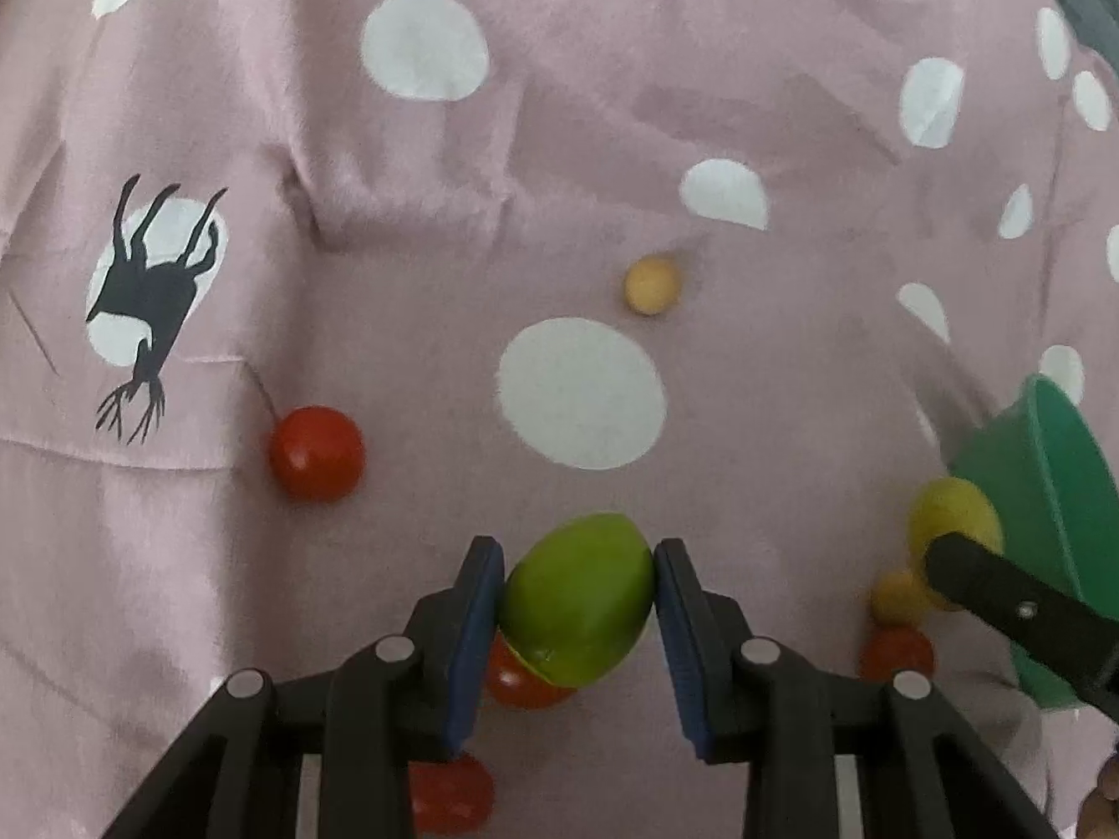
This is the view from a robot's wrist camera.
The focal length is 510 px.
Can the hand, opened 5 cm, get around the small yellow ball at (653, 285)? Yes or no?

Yes

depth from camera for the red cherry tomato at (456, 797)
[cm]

Approx. 9.8 cm

